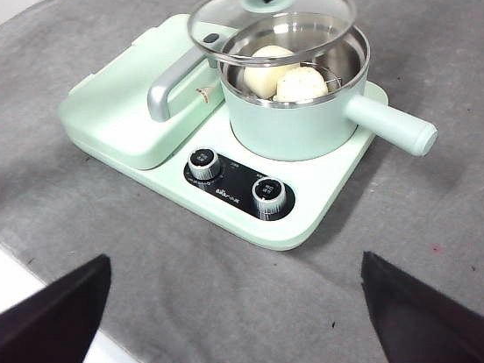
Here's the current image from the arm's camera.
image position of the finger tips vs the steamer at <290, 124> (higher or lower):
lower
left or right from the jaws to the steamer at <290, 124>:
right
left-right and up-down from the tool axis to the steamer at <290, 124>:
5.3 centimetres right and 2.5 centimetres down
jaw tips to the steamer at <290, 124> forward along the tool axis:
27.2 centimetres
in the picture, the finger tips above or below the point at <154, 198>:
below
